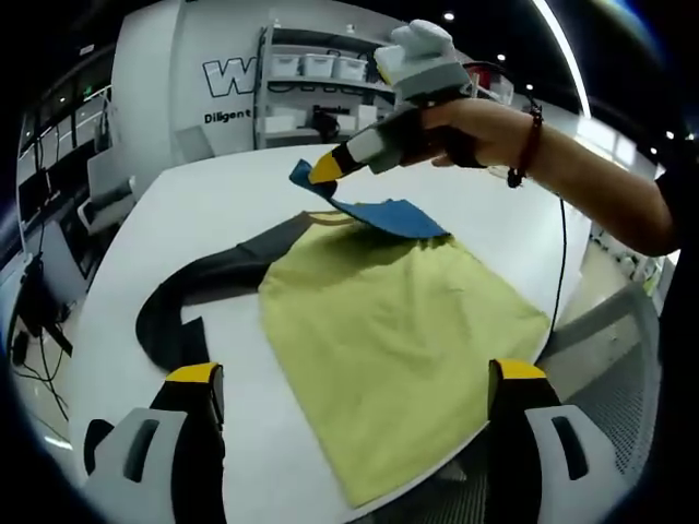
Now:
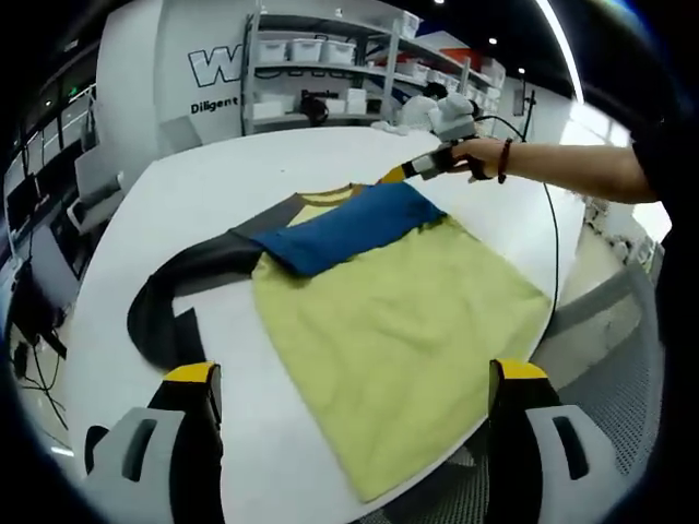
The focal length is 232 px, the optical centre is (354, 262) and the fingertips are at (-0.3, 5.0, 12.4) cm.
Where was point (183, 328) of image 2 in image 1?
[190, 336]
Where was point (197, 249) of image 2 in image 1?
[206, 262]
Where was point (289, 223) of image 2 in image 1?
[297, 240]
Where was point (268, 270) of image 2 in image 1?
[274, 284]
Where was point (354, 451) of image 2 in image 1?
[348, 458]
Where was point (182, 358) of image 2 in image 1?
[187, 362]
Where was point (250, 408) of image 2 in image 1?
[251, 415]
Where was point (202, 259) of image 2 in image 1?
[211, 271]
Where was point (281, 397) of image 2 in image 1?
[280, 406]
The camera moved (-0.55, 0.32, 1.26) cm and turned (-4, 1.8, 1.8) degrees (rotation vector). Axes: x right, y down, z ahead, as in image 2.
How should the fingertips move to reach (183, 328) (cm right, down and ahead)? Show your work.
Match in image 1: (190, 336)
Lens distortion: too large to triangulate
Depth ≈ 18.5 cm
Right of the camera ≈ -17.7 cm
Down from the camera ≈ 6.9 cm
Offset = (right, down, depth) − fingertips = (-17.7, 6.9, 18.5) − (-0.3, 5.0, 12.4) = (-17.4, 1.9, 6.1) cm
If I closed now, would that point be between the fingertips? no
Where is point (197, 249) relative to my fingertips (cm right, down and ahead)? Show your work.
Match in image 1: (206, 262)
Lens distortion: too large to triangulate
Depth ≈ 25.9 cm
Right of the camera ≈ -21.1 cm
Down from the camera ≈ -1.7 cm
Offset = (right, down, depth) − fingertips = (-21.1, -1.7, 25.9) − (-0.3, 5.0, 12.4) = (-20.8, -6.7, 13.5) cm
If I closed now, would that point be between the fingertips? no
